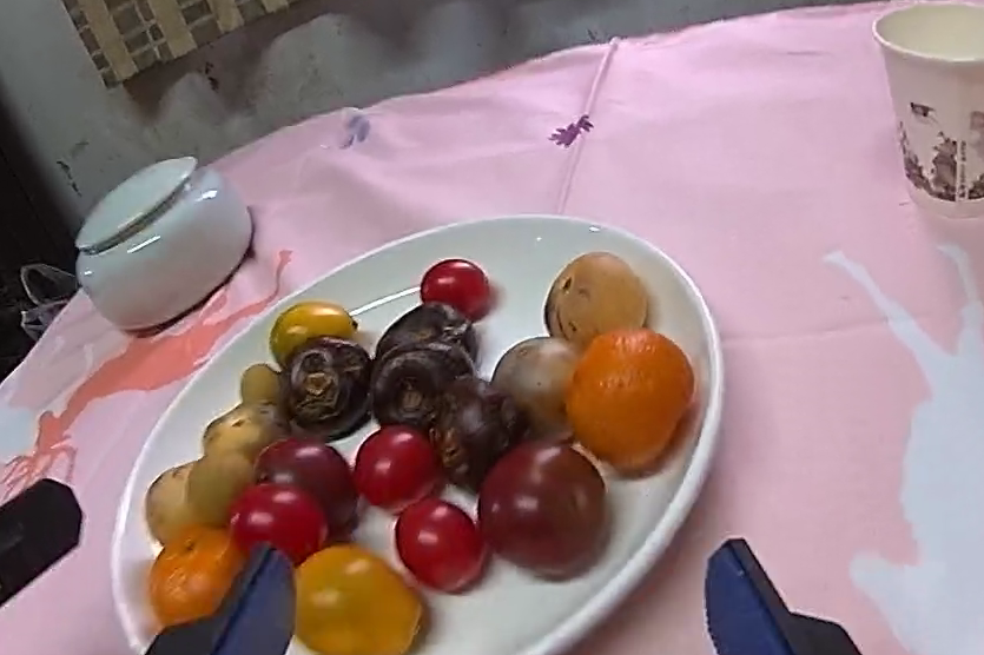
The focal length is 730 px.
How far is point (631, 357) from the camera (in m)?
0.23
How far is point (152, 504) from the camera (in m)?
0.25
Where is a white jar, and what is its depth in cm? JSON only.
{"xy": [163, 238], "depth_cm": 45.0}
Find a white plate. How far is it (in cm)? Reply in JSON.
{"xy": [484, 637], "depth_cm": 21.5}
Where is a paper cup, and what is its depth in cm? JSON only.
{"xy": [942, 73], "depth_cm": 23.3}
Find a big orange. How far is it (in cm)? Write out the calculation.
Location: (628, 392)
Edges: (575, 366), (679, 424)
Apparent size = √((679 - 575)² + (424 - 366)²) = 119 px
Real size ≈ 3.8 cm
Depth = focal length × real size / apparent size = 730 × 3.8 / 119 = 23.3 cm
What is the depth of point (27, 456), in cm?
41.6
